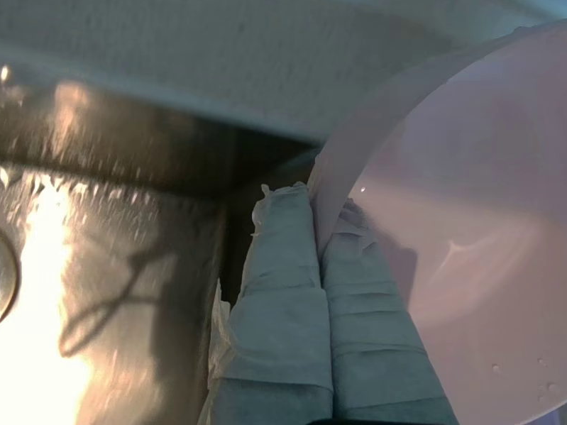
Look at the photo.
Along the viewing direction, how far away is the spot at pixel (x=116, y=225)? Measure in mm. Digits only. 436
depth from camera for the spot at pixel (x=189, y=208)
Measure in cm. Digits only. 46.2
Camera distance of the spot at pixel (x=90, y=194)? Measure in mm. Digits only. 430
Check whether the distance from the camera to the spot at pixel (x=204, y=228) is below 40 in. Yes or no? Yes
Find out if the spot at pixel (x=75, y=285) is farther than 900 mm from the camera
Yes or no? No
